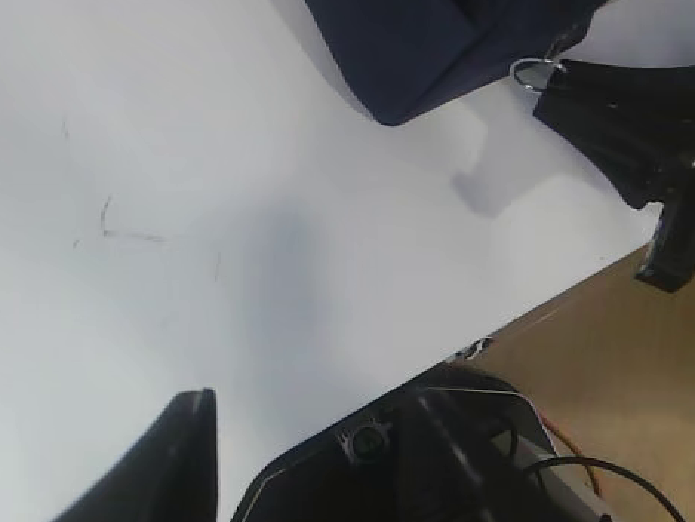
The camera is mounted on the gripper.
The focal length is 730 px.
(1) Camera-to-bag seen at <445, 9> range, in cm?
Solution: 33 cm
(2) distance camera pixel <291, 415>
[cm]
Solution: 41 cm
(3) I'd like the distance from the camera to pixel <680, 122>. [cm]
Solution: 34 cm
(4) I need the actual distance from the bag seen at <445, 9> to pixel <680, 122>, not the on-screen one. [cm]
Solution: 12 cm
